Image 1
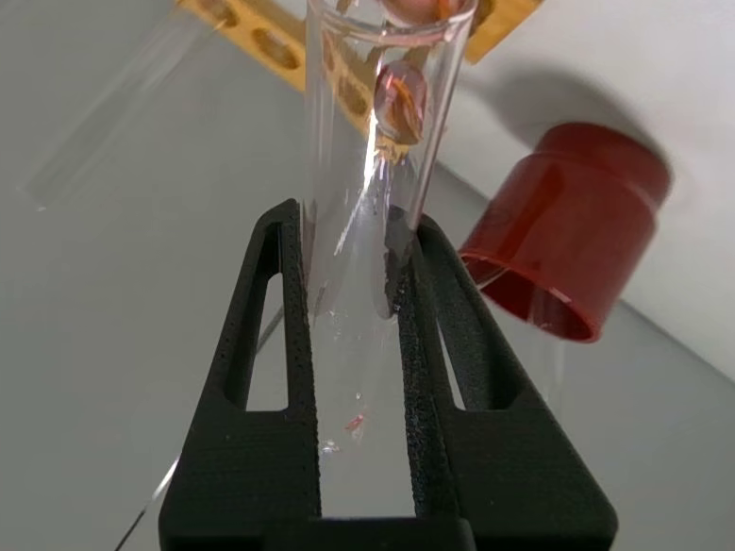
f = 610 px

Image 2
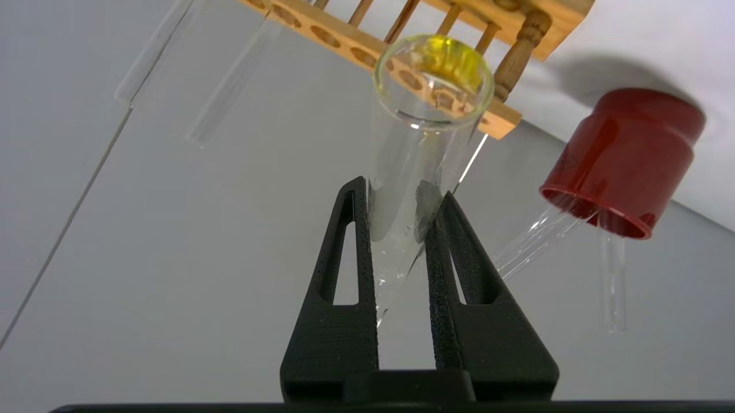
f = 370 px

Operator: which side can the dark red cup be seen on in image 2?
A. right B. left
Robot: A. right
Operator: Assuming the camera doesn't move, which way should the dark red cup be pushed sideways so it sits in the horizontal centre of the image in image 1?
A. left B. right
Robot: A. left
